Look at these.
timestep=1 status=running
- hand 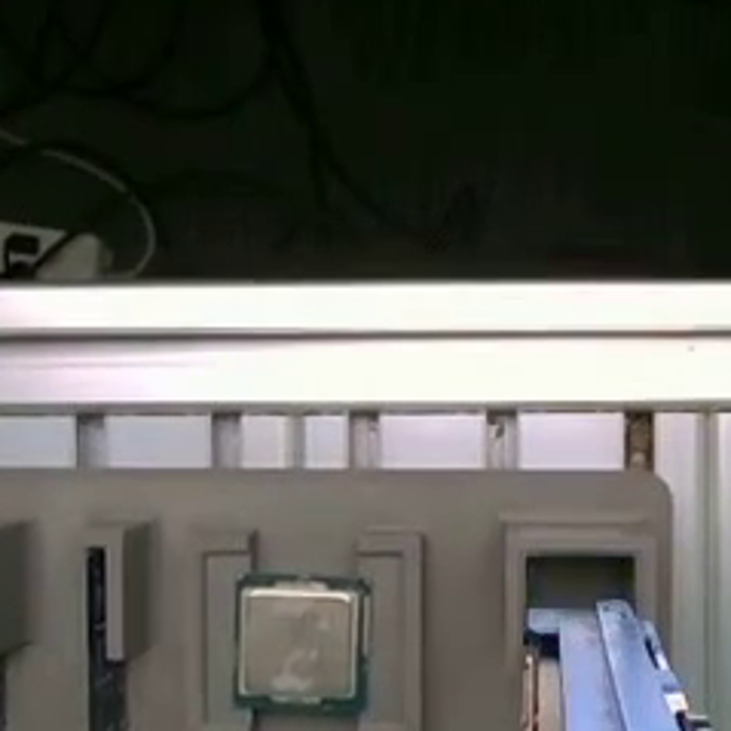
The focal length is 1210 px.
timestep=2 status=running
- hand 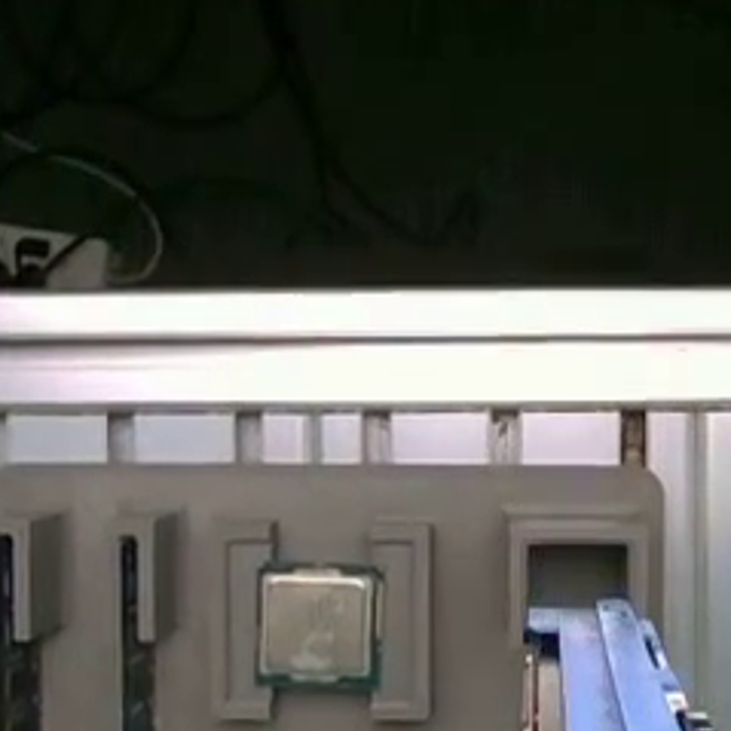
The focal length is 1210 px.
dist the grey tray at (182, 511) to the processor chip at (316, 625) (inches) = 2.2
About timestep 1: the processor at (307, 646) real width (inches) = 1.4
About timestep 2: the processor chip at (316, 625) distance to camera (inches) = 14.0
